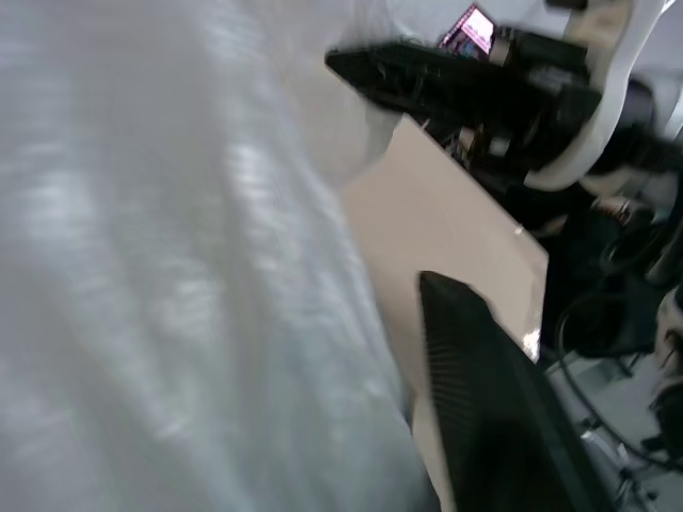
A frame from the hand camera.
lens-to-spot at pixel (448,111) distance (centimetres): 17.4
direct distance the spot at pixel (521,233)–the spot at pixel (575,161) (centimetres): 51.1
line length the spot at pixel (582,124) to the spot at pixel (652,111) (centimetres): 4.7
farther from viewpoint the spot at pixel (521,233) vs the spot at pixel (575,161): spot at pixel (521,233)
